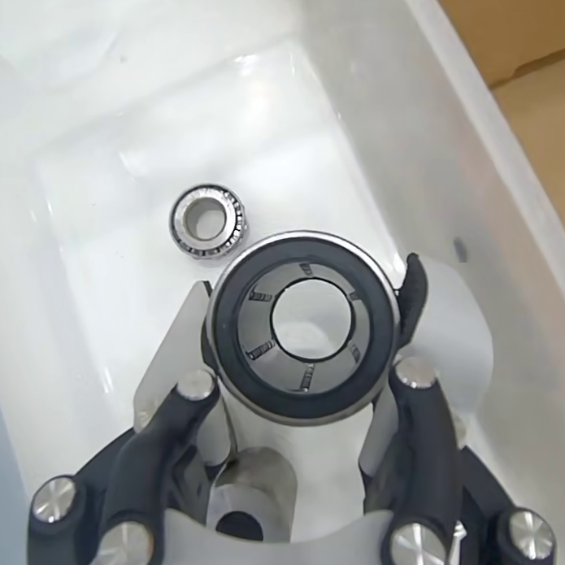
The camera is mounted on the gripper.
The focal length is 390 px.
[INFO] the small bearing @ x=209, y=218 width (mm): 37
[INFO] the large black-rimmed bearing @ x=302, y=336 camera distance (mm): 184
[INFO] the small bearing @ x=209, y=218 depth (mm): 197
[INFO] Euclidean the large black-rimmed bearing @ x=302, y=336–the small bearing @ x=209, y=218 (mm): 76
